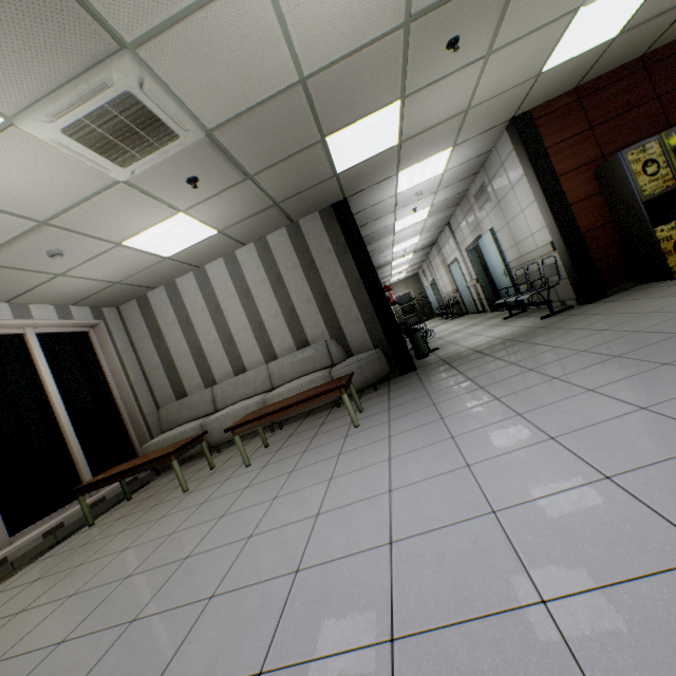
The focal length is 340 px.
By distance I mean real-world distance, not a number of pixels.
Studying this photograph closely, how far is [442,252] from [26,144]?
44.2ft

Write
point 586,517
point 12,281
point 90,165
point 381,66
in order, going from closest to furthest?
1. point 586,517
2. point 90,165
3. point 381,66
4. point 12,281

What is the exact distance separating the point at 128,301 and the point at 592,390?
741 cm

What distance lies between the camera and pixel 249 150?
12.2ft

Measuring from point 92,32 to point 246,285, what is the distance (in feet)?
14.5

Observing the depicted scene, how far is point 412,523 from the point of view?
1698 millimetres

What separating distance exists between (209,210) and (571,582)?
498 centimetres

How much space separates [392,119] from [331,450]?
4014 mm

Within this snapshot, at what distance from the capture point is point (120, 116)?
2615 millimetres

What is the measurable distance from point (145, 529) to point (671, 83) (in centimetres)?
929

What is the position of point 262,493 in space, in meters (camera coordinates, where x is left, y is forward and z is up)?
(0.66, 2.97, -1.37)

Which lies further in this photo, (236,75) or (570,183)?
(570,183)

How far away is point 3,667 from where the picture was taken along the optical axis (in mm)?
1915

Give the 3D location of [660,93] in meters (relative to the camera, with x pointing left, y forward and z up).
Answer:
(-4.99, 5.23, 3.78)

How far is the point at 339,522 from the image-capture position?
78.3 inches

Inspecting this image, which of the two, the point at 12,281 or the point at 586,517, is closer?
the point at 586,517

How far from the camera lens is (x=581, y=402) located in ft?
7.34

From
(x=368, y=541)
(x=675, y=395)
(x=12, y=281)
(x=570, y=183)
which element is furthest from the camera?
(x=570, y=183)

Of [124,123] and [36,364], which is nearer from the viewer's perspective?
[124,123]

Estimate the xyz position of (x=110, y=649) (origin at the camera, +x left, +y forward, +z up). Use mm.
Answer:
(1134, 1684, -1549)

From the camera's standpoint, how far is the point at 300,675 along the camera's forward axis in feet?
3.71

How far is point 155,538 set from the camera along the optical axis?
2959 mm

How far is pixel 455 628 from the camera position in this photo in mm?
1074
